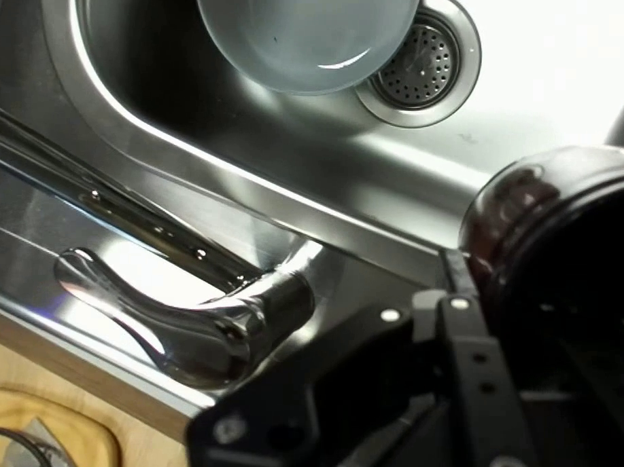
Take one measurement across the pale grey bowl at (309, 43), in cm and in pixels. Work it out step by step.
Actual size: about 15.0 cm
Edge pixels: (215, 44), (402, 44)
Size in pixels = 402 - 215 = 187 px
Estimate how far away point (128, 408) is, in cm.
39.6
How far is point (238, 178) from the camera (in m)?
0.333
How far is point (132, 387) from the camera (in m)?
0.395
